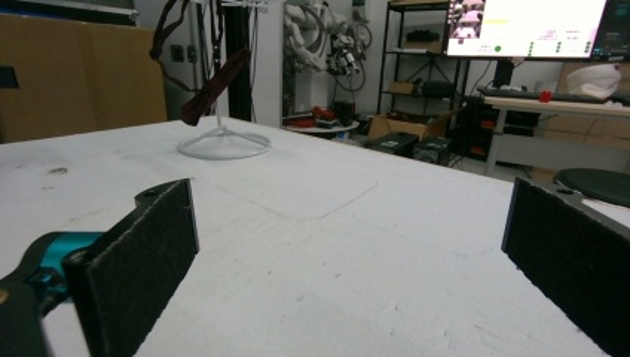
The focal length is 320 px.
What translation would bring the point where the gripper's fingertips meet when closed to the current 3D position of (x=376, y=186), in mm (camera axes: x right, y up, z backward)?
(60, 0, -246)

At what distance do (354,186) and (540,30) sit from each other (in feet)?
5.020

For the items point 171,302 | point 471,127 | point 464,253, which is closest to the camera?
point 171,302

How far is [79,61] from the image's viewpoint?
156.8 centimetres

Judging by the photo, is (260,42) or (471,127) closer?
(260,42)

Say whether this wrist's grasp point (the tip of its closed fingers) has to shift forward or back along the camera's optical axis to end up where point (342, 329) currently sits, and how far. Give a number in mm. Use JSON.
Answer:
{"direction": "forward", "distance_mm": 58}

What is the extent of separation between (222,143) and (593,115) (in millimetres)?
1298

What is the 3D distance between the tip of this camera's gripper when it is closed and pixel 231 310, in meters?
0.110

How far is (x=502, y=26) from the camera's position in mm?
1438

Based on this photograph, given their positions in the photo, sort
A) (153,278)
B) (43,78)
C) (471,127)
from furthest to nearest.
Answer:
1. (471,127)
2. (43,78)
3. (153,278)

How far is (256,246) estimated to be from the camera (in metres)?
0.240

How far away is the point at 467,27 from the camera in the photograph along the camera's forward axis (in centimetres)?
150.8

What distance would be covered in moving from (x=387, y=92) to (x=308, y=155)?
297.2 centimetres

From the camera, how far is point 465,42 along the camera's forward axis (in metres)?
1.530

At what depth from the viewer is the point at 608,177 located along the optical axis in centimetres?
97.6

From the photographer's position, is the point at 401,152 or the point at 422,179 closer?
the point at 422,179

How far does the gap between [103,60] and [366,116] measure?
2.500 m

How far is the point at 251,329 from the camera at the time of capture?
168mm

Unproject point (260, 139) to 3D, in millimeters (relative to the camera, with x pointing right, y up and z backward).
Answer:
(-88, 66, -532)

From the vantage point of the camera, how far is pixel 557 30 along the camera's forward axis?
1354 mm

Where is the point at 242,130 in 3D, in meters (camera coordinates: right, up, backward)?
(-0.133, 0.091, -0.604)

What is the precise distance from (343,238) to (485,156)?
2.708m

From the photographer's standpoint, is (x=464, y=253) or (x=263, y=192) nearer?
(x=464, y=253)

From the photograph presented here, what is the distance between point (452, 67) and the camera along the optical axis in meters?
2.951

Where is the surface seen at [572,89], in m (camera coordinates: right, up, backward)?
(1.139, 0.392, -1.408)

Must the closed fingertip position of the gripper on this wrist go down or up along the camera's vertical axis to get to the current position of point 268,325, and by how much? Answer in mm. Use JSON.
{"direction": "down", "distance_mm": 69}

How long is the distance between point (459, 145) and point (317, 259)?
2774mm
